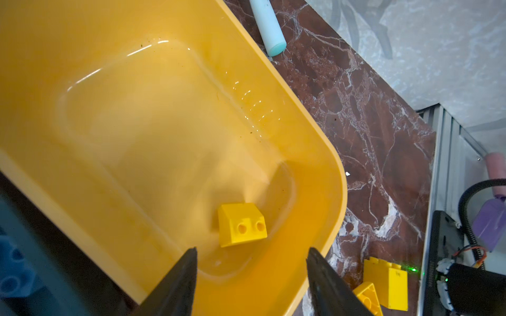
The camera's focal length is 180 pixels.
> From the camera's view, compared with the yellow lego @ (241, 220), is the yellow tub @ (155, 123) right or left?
left
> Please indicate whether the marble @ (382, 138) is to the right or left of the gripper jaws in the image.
right
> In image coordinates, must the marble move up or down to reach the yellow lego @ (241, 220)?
down
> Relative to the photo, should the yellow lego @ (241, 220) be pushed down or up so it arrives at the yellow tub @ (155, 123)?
up
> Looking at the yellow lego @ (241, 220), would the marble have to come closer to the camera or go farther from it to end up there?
closer
